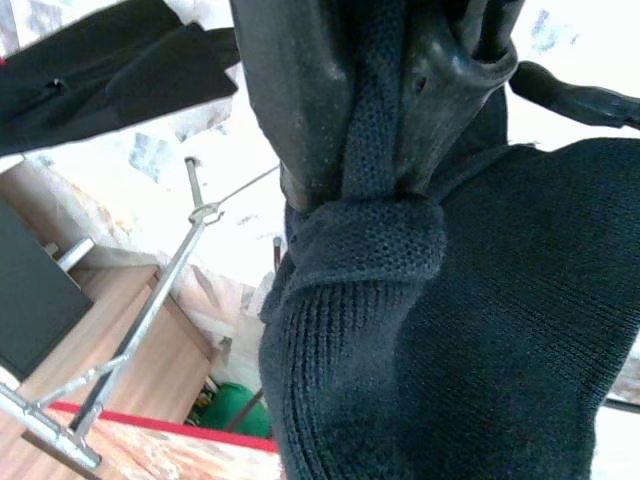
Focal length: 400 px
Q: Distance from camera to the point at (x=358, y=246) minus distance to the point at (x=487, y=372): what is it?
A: Roughly -1.2 inches
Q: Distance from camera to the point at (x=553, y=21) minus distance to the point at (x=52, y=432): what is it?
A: Roughly 7.6 inches
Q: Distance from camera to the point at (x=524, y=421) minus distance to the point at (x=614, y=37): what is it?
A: Roughly -26.0 inches
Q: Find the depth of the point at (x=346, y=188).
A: Roughly 2.4 inches
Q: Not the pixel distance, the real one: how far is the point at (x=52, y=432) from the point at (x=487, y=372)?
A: Roughly 26.2 inches
